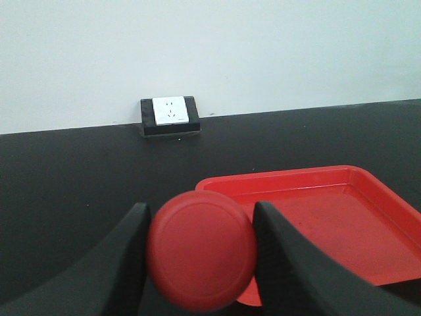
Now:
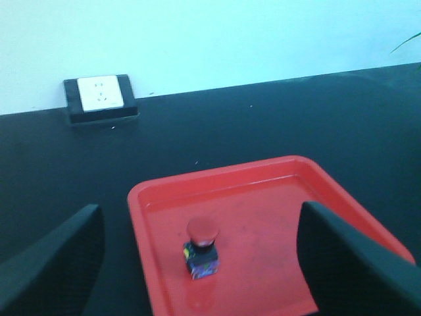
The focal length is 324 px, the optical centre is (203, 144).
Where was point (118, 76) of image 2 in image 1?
[185, 97]
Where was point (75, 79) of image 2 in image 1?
[151, 99]
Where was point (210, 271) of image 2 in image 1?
hidden
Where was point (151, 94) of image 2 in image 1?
[212, 114]
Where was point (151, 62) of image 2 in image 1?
[214, 86]
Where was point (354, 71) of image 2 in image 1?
[408, 100]
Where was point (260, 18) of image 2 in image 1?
[314, 49]
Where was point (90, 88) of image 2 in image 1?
[162, 106]
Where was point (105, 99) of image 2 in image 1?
[174, 115]
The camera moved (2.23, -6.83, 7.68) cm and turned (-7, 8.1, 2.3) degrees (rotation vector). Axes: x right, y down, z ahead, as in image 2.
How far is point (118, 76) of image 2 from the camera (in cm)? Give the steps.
Same point in image 1: (185, 97)
Lens distortion: small
With the camera's turn undone = (185, 97) rotated by (7, -8.1, -2.3) degrees = (134, 56)
Parallax in y = 56 - 76 = -20 px
Pixels from centre = 56 - 144 = -88 px
Depth = (focal length × move down - pixels from centre × move ahead) / parallax = (324 × (-6.83) - (-88) × 7.68) / (-20) = (-2212.92 - (-675.84)) / (-20) = -1537.08 / (-20) = 76.9 cm
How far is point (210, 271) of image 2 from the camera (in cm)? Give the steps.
Same point in image 1: hidden, so can't triangulate
Estimated depth ≈ 40.9 cm
